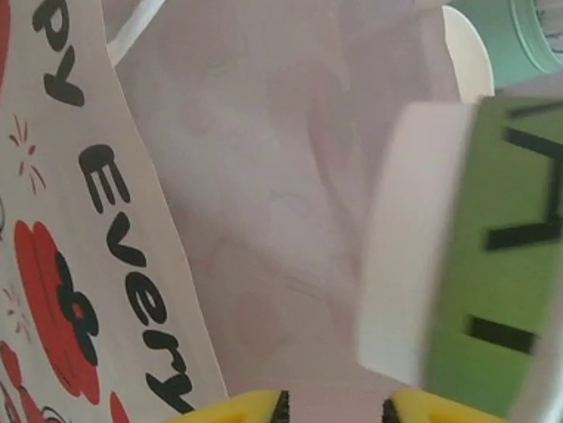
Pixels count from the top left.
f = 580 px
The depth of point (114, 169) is 5 in.
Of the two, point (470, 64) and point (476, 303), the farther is point (470, 64).
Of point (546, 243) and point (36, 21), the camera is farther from point (36, 21).
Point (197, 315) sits 5 in from the camera.
